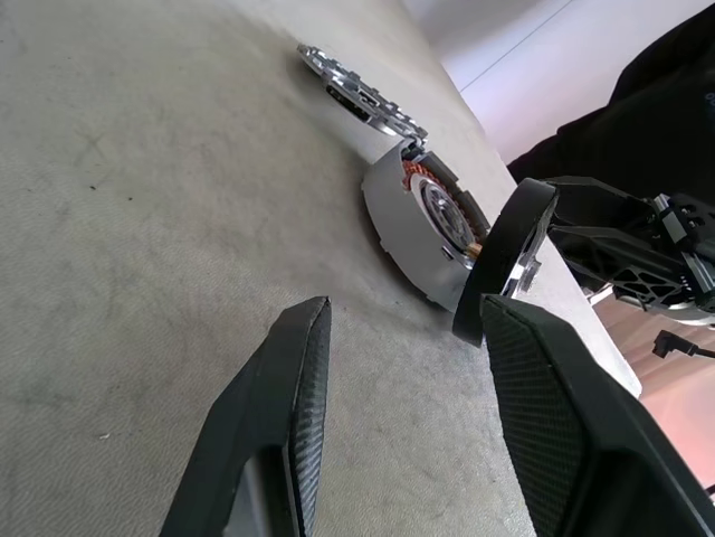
If I'm looking through this camera, how far away is pixel [127, 216]? In cm, please. Digits only. 11.5
Could you estimate how much farther pixel [170, 260] is from the camera than pixel [43, 478]? In cm, please. Digits only. 4.4
Taking 8 centimetres as the threshold, is pixel [131, 46] beyond it from the camera? Answer yes or no. yes
What distance separates pixel [420, 205] from the camera? In cm, please. Digits only. 19.3
depth from camera for pixel [511, 333]
In cm, please. Digits only. 8.6
depth from camera for pixel [340, 276]
In cm, please. Digits only. 17.5
How long would a straight line from pixel [43, 478] to pixel [170, 260] be? In cm, please. Digits only. 5.9
How far do you reckon pixel [340, 276] is from pixel [131, 46]? In cm, please. Digits only. 11.3
